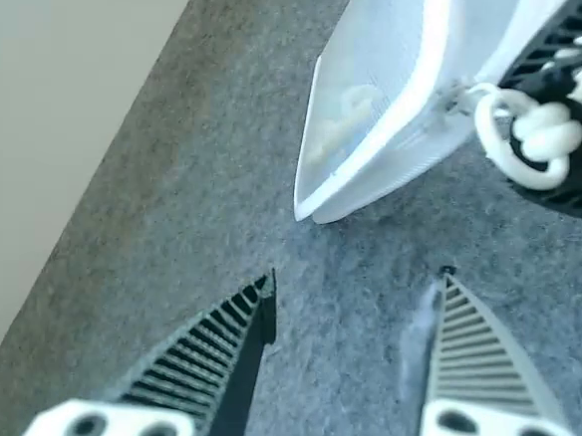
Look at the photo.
[request] Between the spot at x=577, y=249 and the spot at x=347, y=410, which is further from where the shot was taken?
[reply] The spot at x=347, y=410.
[request] please estimate depth for the spot at x=129, y=434
Round it.
[reply] 0.07 m.
[request] How far does the camera sit from the spot at x=331, y=282? Round it.
[reply] 0.28 m.
[request] Along the viewing direction, how far away is the spot at x=554, y=117? Round it.
[reply] 0.09 m.
